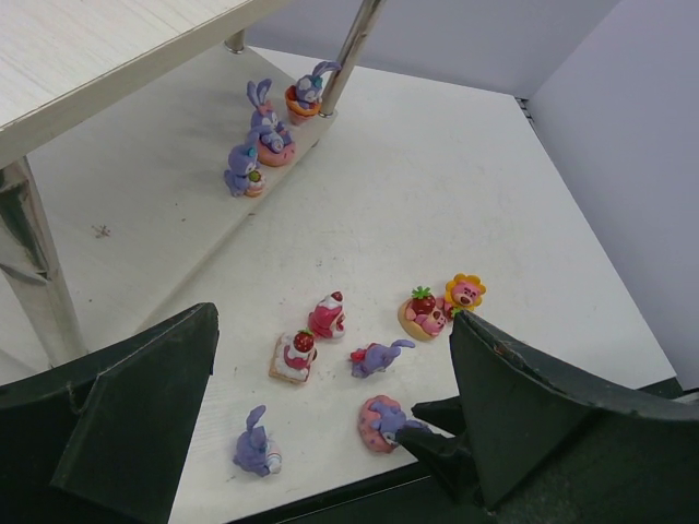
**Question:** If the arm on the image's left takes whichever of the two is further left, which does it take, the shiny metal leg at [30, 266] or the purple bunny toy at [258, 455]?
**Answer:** The shiny metal leg

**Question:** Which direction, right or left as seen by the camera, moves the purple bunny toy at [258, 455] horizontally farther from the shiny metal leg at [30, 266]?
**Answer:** Right

